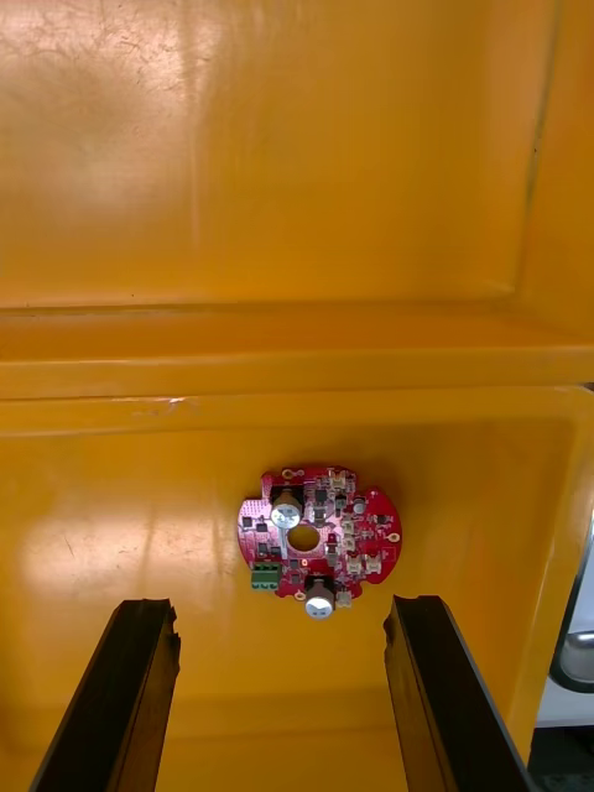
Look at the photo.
1. Is a small cleared corner of the counter enough for the circuit board at pixel x=296, y=529 if it's enough for the green connector?
no
2. Would the green connector take up more room on the table than the circuit board at pixel x=296, y=529?
no
